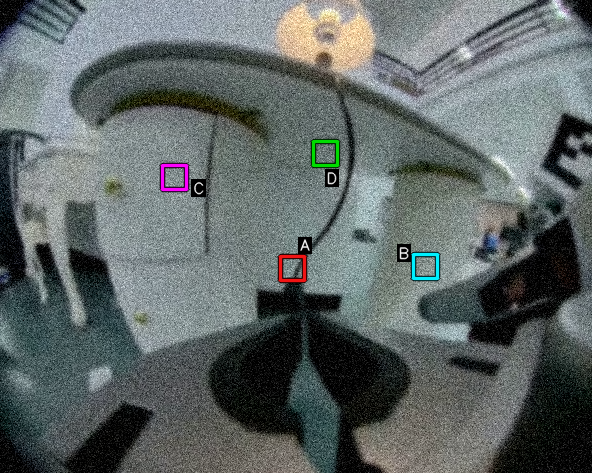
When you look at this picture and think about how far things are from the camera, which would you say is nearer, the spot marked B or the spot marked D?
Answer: the spot marked B
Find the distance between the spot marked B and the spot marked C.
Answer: about 55.4 centimeters
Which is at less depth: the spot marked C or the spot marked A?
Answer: the spot marked C
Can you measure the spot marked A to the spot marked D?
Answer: about 55.5 centimeters
